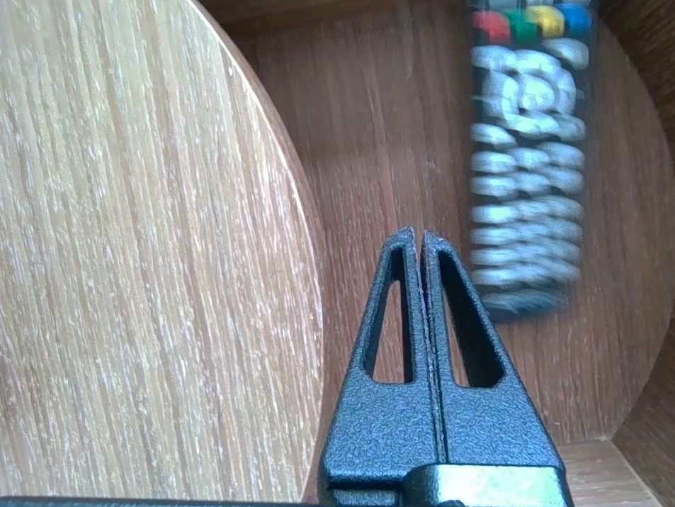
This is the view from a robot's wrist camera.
From the lens, the drawer at (379, 126) is about 25.6 centimetres away.
The camera sees the remote at (528, 162) at a depth of 22.1 centimetres.
Pixel (183, 66) has a depth from the camera of 16.3 centimetres.
The z-distance from the camera to pixel (566, 137) is 21.8 centimetres.
Pixel (176, 270) appears at a camera distance of 17.1 centimetres.
The z-distance from the camera to pixel (585, 104) is 23.5 centimetres.
